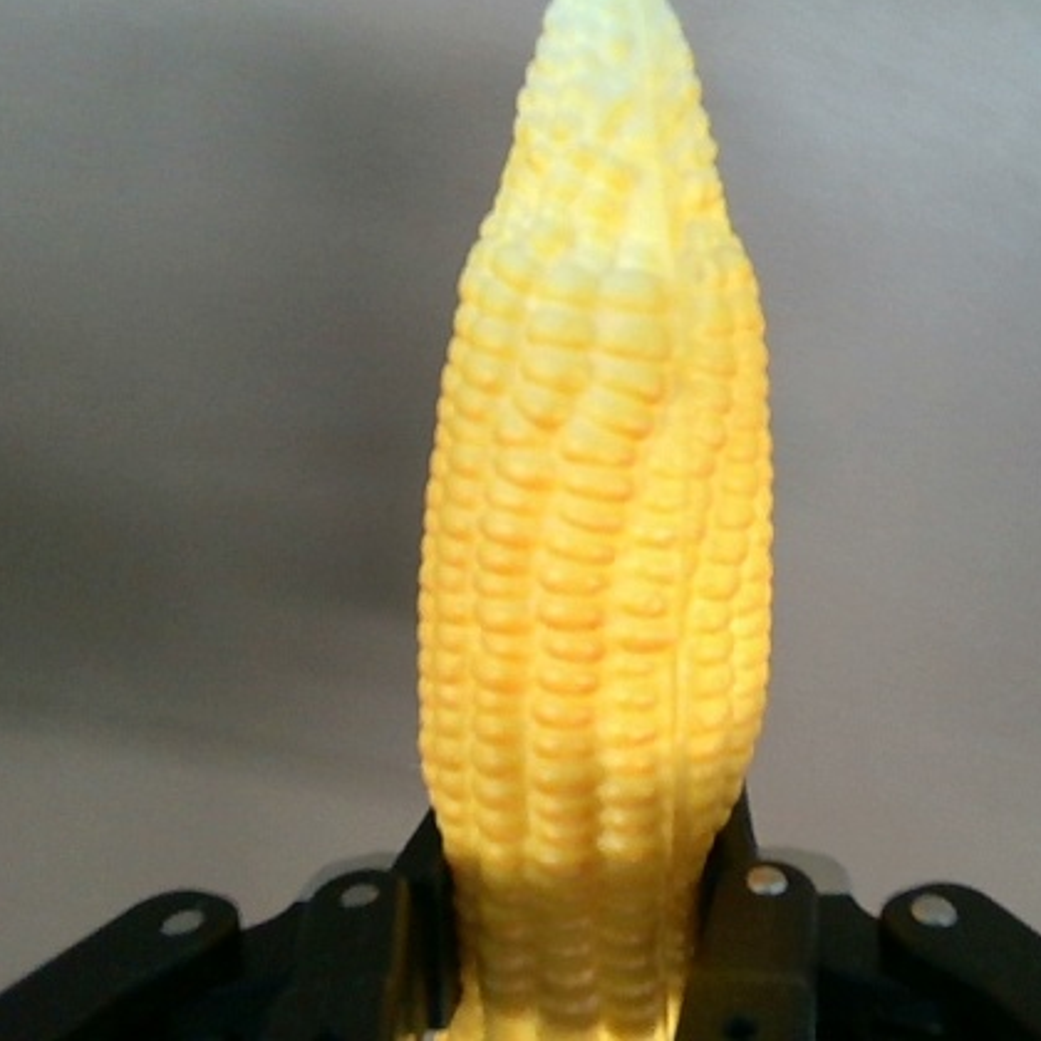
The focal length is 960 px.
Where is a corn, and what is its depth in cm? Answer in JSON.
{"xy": [596, 526], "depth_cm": 11.5}
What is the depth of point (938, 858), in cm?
38.2
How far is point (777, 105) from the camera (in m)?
0.287
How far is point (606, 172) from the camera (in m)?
0.116
